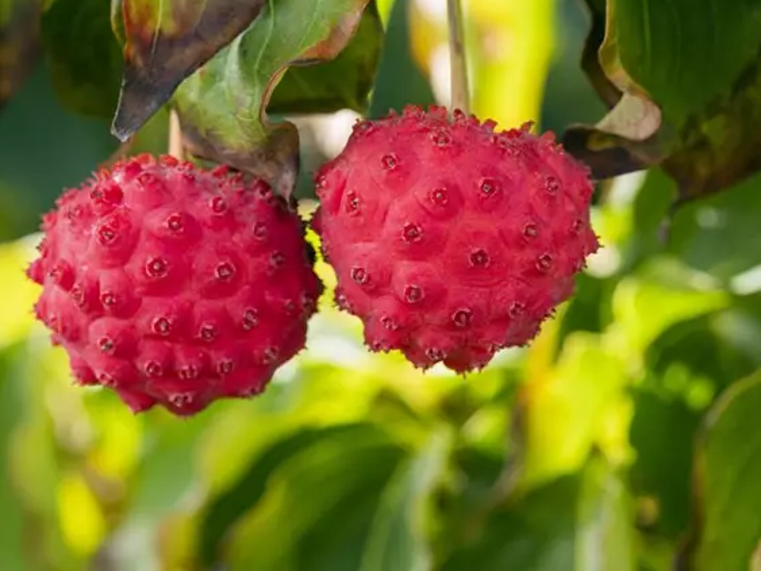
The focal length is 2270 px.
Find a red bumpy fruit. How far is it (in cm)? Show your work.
Position in the image: (173, 283)
Edge pixels: (38, 259), (314, 307)
Size in the image = √((314 - 38)² + (307 - 259)²) = 280 px
Physical size ≈ 2.4 cm
Depth = focal length × physical size / size in the image = 2270 × 2.4 / 280 = 19.5 cm
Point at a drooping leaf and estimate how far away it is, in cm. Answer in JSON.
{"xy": [293, 19], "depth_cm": 17.9}
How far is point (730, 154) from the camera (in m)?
0.205
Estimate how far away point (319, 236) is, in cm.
19.4
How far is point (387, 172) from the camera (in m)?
0.186
